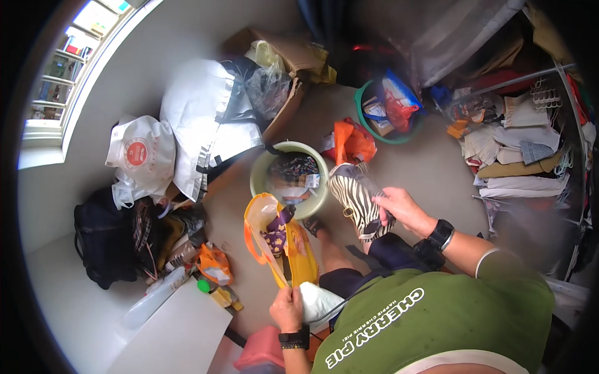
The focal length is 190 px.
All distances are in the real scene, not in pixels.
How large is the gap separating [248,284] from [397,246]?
1.059m

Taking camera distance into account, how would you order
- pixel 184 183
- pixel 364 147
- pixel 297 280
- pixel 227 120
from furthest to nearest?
pixel 364 147, pixel 184 183, pixel 227 120, pixel 297 280

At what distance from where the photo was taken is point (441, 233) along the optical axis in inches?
10.85

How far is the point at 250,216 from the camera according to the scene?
60.8 centimetres

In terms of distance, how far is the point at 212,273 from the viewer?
3.483ft

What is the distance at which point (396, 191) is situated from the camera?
0.360 metres

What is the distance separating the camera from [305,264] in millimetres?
556

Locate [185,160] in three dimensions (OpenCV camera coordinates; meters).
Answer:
(-0.414, -0.100, 0.608)

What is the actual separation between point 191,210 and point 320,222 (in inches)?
32.33

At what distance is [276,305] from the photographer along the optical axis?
1.216 ft

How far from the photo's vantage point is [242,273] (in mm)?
1197

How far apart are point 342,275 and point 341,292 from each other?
14.2 cm

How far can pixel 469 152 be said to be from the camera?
789 millimetres

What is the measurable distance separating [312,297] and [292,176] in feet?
2.056

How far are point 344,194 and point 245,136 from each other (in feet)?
1.161

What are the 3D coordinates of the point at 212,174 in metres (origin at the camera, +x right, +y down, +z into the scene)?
(-0.314, -0.045, 0.644)

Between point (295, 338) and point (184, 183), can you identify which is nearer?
point (295, 338)

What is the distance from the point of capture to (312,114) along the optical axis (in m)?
1.034

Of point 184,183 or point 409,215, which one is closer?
point 409,215

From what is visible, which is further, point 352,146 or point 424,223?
point 352,146

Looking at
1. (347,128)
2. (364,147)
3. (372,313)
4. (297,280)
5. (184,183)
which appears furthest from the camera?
(364,147)

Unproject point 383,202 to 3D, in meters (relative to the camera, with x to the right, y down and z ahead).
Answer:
(0.172, 0.031, 0.371)

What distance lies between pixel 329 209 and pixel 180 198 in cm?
72.7
